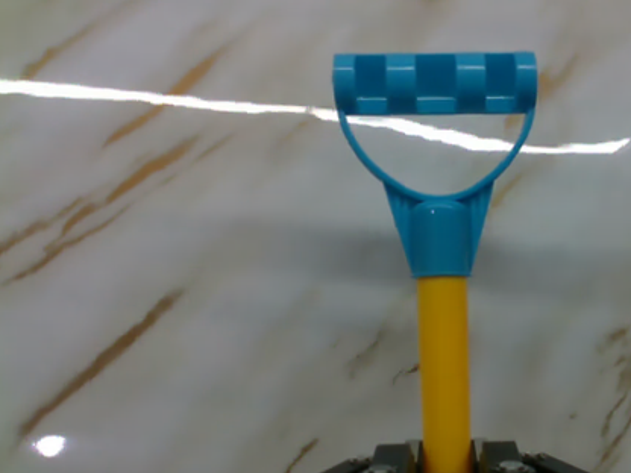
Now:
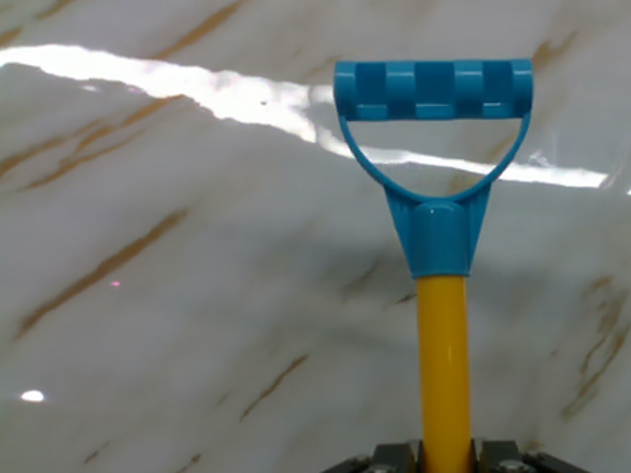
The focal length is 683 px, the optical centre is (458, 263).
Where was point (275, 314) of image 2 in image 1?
[282, 395]
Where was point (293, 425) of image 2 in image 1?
out of view
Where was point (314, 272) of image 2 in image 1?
[319, 345]
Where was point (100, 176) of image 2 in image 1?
[89, 260]
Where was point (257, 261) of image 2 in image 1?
[258, 339]
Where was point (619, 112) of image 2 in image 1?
[627, 142]
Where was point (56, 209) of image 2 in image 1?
[47, 300]
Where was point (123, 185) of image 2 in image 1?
[113, 268]
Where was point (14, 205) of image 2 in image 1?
[3, 299]
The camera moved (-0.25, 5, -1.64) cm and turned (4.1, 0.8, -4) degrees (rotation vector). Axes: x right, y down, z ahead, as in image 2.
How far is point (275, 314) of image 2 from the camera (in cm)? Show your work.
In image 1: (282, 395)
Lens distortion: small
Corrected for the turn = (282, 395) rotated by (-4.1, -0.8, 4) degrees = (258, 434)
Parallax in y = 434 - 314 = 120 px
Pixels from centre = 434 - 263 = 171 px
Depth = (focal length * move down - pixels from centre * move ahead) / parallax = (683 * 5 - 171 * (-1.64)) / 120 = (3415 - (-280.44)) / 120 = 3695.44 / 120 = 30.8 cm
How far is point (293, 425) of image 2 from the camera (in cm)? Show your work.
In image 1: out of view, so can't triangulate
Estimated depth ≈ 29.6 cm
